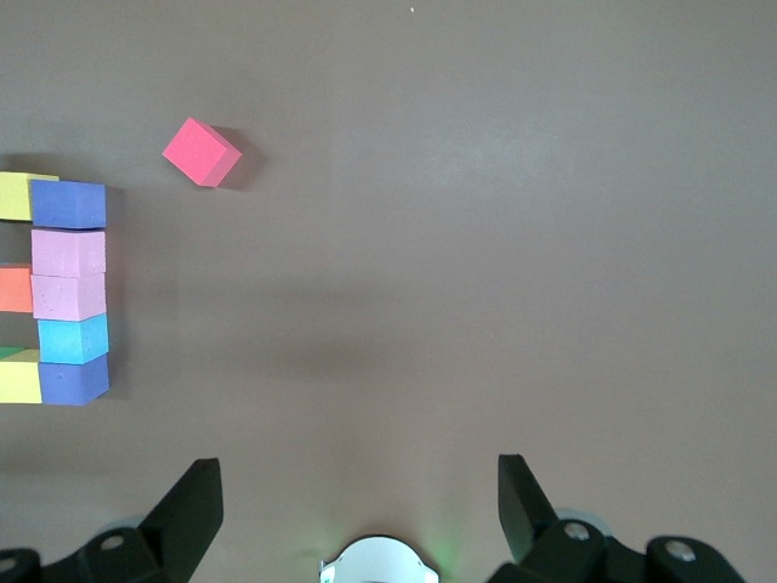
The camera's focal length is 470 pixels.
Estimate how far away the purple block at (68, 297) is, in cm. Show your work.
True size ≈ 5.8 cm
Opposite edges: (68, 278), (69, 320)
Size in the image = sqrt((69 - 68)^2 + (320 - 278)^2) = 42 px
Depth = focal length * true size / size in the image = 470 * 5.8 / 42 = 64.9 cm
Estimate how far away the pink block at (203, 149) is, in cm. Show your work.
True size ≈ 6.4 cm
Opposite edges: (185, 173), (217, 133)
Size in the image = sqrt((217 - 185)^2 + (173 - 133)^2) = 51 px
Depth = focal length * true size / size in the image = 470 * 6.4 / 51 = 59.0 cm
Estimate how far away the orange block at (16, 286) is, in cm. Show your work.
True size ≈ 6.4 cm
Opposite edges: (16, 264), (16, 311)
Size in the image = 311 - 264 = 47 px
Depth = focal length * true size / size in the image = 470 * 6.4 / 47 = 64.0 cm
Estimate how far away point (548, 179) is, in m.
0.644
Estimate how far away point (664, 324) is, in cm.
67.6
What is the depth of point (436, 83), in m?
0.624
